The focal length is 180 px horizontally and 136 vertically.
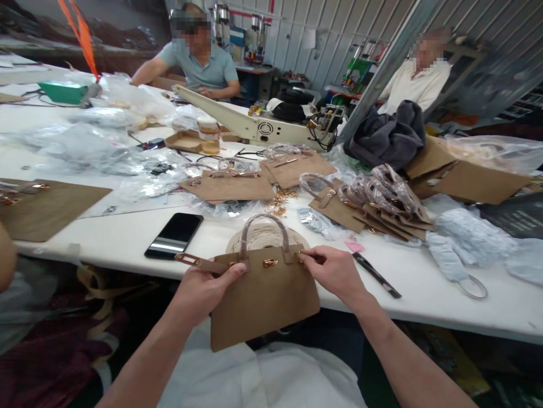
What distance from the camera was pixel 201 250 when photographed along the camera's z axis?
438mm

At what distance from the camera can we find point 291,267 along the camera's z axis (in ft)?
1.297

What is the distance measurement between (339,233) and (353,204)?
6.07 inches

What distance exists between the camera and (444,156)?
0.651 m

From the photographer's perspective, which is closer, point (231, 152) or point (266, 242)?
point (266, 242)

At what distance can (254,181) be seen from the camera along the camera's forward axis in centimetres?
62.2

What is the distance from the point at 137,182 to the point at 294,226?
1.758ft

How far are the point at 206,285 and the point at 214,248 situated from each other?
0.171m

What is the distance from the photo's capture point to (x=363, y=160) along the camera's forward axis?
27.98 inches

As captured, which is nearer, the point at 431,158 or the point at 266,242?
the point at 266,242

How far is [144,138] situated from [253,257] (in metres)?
0.932

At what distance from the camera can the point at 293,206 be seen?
2.014 feet

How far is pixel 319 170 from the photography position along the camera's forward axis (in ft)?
2.209

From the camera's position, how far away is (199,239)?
1.538ft

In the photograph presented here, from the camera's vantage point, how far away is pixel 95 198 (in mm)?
546

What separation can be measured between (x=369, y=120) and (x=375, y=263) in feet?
2.313

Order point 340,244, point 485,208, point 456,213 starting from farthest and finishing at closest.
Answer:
point 485,208 > point 456,213 > point 340,244

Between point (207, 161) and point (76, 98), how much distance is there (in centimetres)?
90.4

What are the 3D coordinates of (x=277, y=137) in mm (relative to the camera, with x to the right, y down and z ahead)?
(31, -445, 899)

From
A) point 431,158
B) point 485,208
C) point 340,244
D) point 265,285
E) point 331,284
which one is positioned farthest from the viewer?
point 485,208

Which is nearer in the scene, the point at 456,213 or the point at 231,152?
the point at 456,213

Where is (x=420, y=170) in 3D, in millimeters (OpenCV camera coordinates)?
(618, -185, 707)

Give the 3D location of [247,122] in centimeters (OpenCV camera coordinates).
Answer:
(-11.4, -51.8, 85.8)
